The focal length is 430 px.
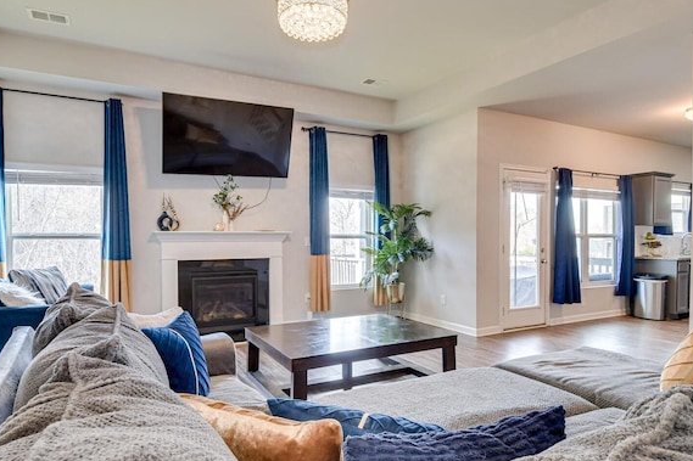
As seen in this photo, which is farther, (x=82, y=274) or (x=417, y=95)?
(x=417, y=95)

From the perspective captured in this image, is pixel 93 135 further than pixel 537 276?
No

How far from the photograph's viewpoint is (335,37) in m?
3.09

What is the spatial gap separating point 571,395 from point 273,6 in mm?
3328

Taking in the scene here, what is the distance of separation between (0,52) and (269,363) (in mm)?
3649

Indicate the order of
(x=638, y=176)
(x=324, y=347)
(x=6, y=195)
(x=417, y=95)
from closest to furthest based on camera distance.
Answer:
1. (x=324, y=347)
2. (x=6, y=195)
3. (x=417, y=95)
4. (x=638, y=176)

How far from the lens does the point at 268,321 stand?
205 inches

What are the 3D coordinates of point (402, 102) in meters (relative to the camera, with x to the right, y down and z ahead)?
(0.74, -1.69, 5.72)

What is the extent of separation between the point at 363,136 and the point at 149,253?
3.18m

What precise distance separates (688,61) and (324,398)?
13.9 ft

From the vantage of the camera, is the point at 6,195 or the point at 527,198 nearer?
the point at 6,195

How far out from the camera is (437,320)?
223 inches

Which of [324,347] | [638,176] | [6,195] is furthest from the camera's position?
[638,176]

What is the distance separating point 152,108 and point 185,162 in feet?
2.36

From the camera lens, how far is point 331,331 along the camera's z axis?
10.7ft

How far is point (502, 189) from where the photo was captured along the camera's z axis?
5321 millimetres

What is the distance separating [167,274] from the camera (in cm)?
469

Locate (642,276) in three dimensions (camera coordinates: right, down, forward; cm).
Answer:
(442, 69, 649)

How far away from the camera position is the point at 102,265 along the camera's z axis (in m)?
4.39

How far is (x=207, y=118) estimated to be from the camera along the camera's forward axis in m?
4.65

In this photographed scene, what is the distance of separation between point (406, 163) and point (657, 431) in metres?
5.79

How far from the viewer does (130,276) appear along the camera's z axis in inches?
177

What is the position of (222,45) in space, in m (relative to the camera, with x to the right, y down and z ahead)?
(-1.19, -1.76, 4.11)
